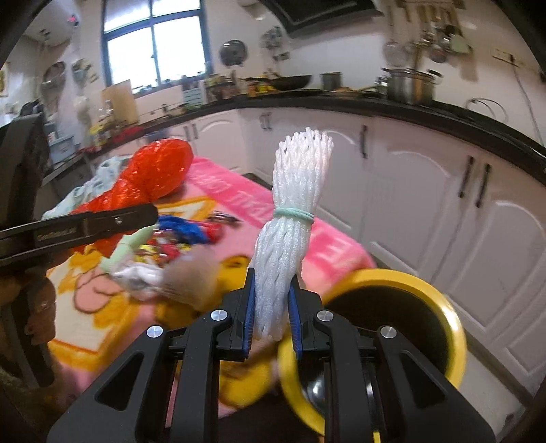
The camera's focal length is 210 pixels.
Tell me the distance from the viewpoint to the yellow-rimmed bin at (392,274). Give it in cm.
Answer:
29.6
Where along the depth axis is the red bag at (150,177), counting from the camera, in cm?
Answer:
14.4
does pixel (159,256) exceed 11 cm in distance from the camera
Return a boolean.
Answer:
True
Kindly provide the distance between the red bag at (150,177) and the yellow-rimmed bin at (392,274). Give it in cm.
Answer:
35.4
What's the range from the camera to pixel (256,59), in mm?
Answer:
1744
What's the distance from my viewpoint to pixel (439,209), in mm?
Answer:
500
